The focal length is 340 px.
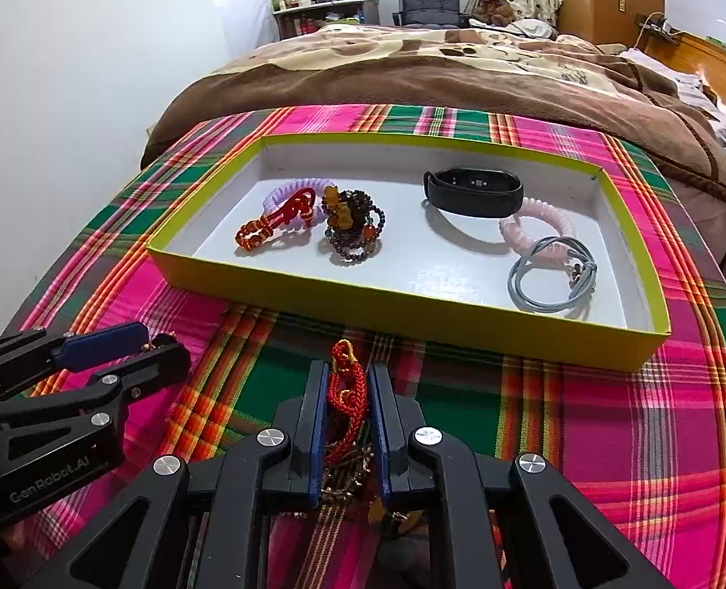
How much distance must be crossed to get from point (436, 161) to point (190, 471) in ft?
0.788

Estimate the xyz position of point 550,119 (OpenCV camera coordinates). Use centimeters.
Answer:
(37.6, -34.2, 53.0)

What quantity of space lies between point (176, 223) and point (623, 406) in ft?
0.893

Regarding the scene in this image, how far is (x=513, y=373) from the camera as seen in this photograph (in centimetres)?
13.9

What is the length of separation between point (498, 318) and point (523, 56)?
3.628 ft

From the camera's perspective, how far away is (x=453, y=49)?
2.638 feet

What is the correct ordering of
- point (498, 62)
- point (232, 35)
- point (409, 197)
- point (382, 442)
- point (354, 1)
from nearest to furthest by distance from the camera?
1. point (382, 442)
2. point (409, 197)
3. point (498, 62)
4. point (232, 35)
5. point (354, 1)

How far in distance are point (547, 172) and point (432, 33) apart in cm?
128.6

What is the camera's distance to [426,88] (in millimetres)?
607

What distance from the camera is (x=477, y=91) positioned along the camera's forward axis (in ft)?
1.912

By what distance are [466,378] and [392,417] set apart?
0.064m

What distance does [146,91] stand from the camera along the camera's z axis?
1153mm

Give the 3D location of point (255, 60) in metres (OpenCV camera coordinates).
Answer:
(-0.310, -0.693, 0.788)

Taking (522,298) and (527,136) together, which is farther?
(527,136)

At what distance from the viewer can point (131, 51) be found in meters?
0.978

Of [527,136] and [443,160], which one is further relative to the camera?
[527,136]

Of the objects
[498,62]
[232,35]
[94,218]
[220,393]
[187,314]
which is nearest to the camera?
[220,393]

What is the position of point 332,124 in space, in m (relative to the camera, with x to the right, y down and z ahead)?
(-0.032, -0.187, 0.339)

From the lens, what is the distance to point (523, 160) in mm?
212

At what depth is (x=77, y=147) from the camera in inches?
35.67

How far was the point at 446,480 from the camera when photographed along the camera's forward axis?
0.064 meters

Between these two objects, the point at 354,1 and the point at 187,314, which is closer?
the point at 187,314

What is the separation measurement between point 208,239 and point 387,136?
0.152 m
